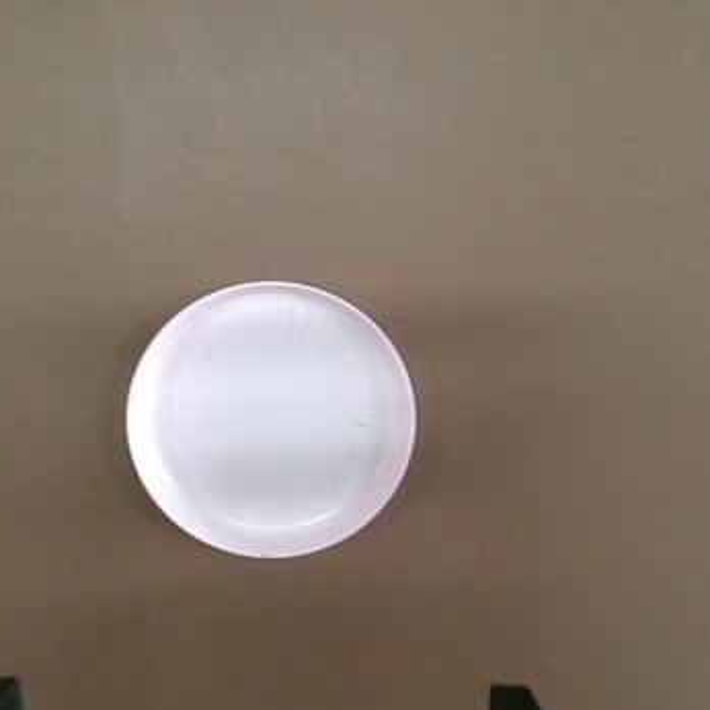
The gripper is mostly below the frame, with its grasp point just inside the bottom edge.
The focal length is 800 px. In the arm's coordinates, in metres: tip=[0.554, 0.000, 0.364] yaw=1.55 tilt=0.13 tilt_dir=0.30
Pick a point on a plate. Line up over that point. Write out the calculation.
Plate: at (271, 399)
Where the gripper would land: (269, 374)
Offset right in the picture ≈ 0.001 m
Offset up in the picture ≈ -0.017 m
Picture right, in the arm's axes = (cos(yaw), sin(yaw)) = (cos(1.55), sin(1.55)) = (0.021, 1.000)
Picture up, in the arm's axes = (-sin(yaw), cos(yaw)) = (-1.000, 0.021)
Move = offset right × picture right + offset up × picture up = 0.001 × (0.021, 1.000) + (-0.017) × (-1.000, 0.021) = (0.017, 0.001) m
Goal = tip + move = (0.554, 0.000) + (0.017, 0.001) = (0.571, 0.001) m
Distance to move = √(0.017² + 0.001²) = 0.017 m
Lined up to begin with (within 0.02 m)? 0.017 < 0.02, so yes
